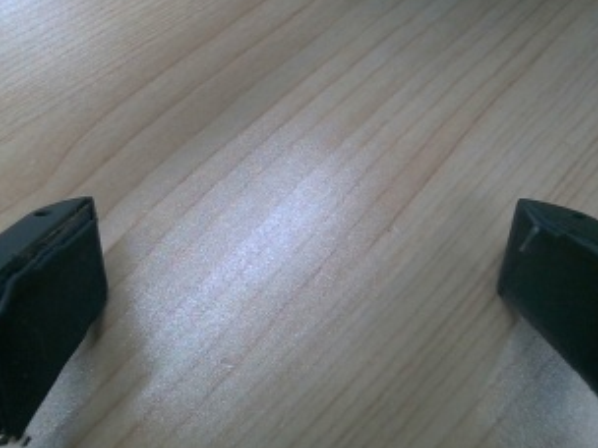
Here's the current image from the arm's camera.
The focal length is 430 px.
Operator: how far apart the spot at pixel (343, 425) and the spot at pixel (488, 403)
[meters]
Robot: approx. 0.032 meters
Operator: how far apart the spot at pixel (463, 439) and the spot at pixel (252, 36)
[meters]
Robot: approx. 0.120 meters
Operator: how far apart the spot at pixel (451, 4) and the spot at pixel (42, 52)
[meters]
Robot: approx. 0.128 meters
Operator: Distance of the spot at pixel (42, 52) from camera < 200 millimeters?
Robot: yes
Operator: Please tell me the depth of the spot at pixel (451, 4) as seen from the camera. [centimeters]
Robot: approx. 14.1 centimeters
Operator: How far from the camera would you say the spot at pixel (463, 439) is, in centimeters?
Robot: approx. 9.1 centimeters
